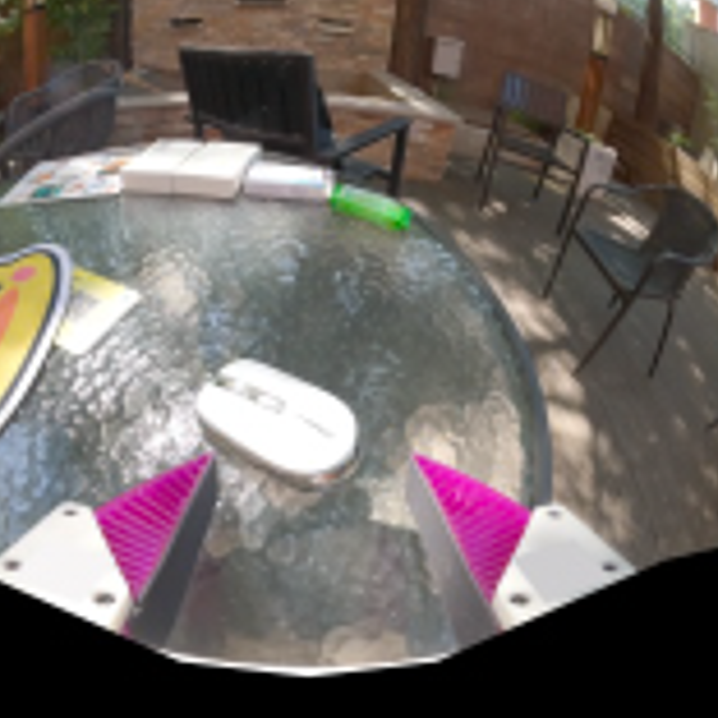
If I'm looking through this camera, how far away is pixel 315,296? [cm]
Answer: About 32.8 centimeters from the camera.
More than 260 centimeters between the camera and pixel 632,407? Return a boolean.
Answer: False
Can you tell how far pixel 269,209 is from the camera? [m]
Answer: 0.417 meters, roughly.
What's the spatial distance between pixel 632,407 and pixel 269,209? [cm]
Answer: My estimate is 159.7 centimeters.
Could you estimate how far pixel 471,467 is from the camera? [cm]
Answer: It's roughly 24.5 centimeters from the lens.
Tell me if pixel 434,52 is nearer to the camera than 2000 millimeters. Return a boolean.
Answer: False
